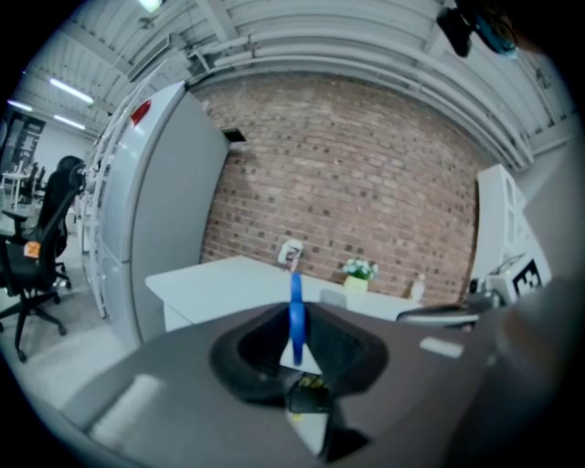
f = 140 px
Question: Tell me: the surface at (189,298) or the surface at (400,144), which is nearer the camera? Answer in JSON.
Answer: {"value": "surface at (189,298)"}

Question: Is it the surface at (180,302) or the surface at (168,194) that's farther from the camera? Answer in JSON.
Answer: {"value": "surface at (168,194)"}

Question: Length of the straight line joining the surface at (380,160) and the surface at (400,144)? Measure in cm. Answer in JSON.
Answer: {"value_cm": 25}

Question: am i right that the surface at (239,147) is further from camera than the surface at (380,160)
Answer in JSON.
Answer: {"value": true}

